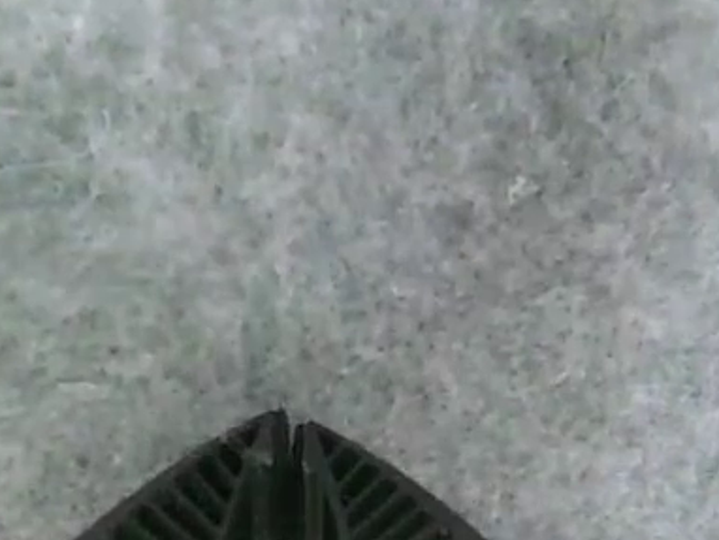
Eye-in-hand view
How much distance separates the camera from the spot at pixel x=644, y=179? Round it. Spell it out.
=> thirteen centimetres
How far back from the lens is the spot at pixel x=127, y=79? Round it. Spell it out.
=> twelve centimetres
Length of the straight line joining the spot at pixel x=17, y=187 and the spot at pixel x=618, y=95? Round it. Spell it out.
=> nine centimetres
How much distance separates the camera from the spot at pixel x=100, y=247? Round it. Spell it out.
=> twelve centimetres
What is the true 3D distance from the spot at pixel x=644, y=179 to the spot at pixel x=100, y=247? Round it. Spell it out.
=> eight centimetres
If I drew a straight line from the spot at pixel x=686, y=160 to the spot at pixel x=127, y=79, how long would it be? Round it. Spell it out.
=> nine centimetres
